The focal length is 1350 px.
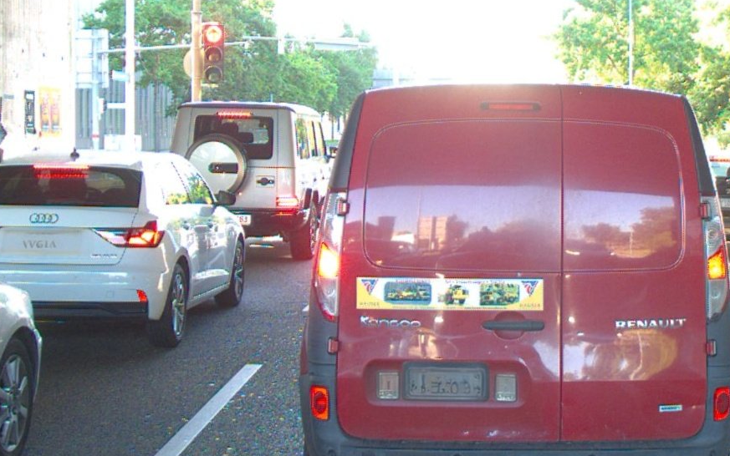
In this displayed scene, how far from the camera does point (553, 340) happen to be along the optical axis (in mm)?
5009

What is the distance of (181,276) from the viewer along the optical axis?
1031cm

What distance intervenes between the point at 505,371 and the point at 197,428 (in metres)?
2.91

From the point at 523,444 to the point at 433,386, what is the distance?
39 cm

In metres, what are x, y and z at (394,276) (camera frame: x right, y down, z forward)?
(0.11, 0.18, 5.15)

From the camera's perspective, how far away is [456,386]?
504 cm

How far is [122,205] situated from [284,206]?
285 inches

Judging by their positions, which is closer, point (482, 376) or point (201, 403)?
point (482, 376)

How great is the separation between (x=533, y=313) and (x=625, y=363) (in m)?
0.39

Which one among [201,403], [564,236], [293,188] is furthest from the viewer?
[293,188]

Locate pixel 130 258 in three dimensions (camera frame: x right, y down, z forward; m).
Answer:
(-1.67, 0.20, 9.98)

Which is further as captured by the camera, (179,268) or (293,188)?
(293,188)

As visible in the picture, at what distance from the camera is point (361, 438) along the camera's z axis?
5121 mm

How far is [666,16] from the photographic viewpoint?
70.8 m

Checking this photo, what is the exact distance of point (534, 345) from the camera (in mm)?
5034

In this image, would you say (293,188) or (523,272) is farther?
(293,188)

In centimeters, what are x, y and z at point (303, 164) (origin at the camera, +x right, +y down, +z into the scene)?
(-78, -77, 1748)

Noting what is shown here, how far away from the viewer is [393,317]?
5.11m

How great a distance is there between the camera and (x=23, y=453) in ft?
22.0

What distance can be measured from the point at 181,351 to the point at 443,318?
543cm

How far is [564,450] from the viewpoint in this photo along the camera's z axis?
5.03m

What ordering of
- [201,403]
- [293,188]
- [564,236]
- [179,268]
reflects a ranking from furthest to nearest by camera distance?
[293,188] > [179,268] > [201,403] > [564,236]

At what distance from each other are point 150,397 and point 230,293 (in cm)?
432
